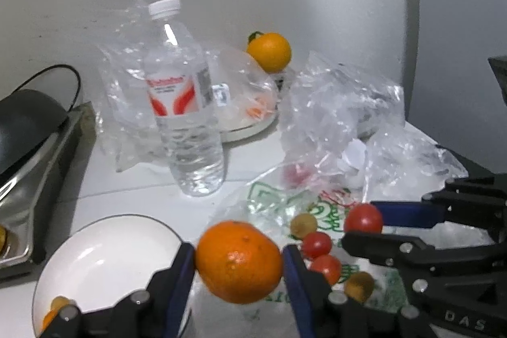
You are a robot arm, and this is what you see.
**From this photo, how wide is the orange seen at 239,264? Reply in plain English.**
I'd say 42 millimetres.

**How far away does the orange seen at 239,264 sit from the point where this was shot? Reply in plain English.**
I'd estimate 103 millimetres.

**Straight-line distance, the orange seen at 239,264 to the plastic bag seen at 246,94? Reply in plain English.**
Approximately 312 millimetres.

